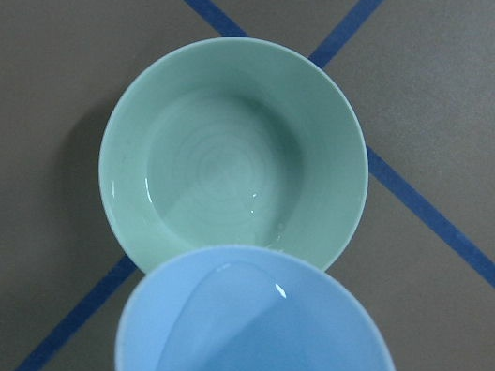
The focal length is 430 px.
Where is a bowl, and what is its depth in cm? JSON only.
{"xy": [233, 144], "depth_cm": 23.2}
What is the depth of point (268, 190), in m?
0.231
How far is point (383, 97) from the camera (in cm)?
23.7
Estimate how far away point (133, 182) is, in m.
0.221
